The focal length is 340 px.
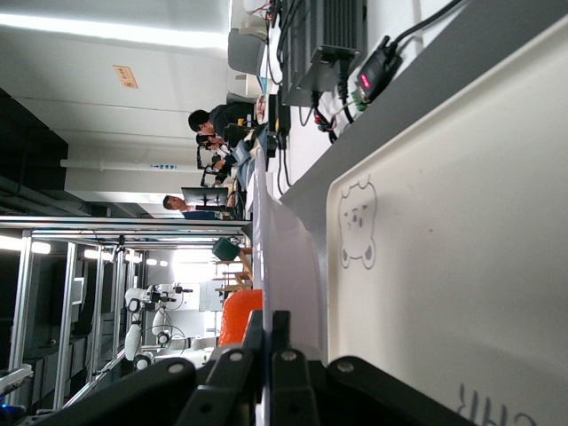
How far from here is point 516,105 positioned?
0.184 metres

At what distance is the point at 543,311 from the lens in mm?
164

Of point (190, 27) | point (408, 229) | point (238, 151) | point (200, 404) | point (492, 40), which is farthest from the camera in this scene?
point (190, 27)

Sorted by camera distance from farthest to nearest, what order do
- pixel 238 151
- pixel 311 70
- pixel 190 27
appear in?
pixel 190 27, pixel 238 151, pixel 311 70

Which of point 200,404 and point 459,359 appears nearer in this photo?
point 200,404

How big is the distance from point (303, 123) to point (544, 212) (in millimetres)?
606

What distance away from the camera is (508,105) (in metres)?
0.189

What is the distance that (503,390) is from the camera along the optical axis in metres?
0.184

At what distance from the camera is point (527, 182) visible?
17.5cm

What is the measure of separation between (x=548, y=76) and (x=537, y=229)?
7.5 centimetres

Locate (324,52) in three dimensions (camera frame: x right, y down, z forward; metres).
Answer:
(0.045, -0.194, 0.410)

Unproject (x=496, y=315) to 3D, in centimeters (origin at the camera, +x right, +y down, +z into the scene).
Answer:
(11.8, 5.7, 19.1)

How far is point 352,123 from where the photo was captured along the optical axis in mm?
426

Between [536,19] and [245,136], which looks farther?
[245,136]

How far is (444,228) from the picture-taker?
24.0 centimetres

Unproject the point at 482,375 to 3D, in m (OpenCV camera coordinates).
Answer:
(0.115, 0.095, 0.199)

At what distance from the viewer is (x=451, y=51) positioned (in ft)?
0.804

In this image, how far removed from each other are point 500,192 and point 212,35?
3511mm

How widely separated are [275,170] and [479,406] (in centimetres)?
90.9

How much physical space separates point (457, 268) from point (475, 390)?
2.87 inches

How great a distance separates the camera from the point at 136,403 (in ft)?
0.318

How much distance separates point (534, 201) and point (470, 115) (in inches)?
2.88

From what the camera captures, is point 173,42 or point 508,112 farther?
point 173,42
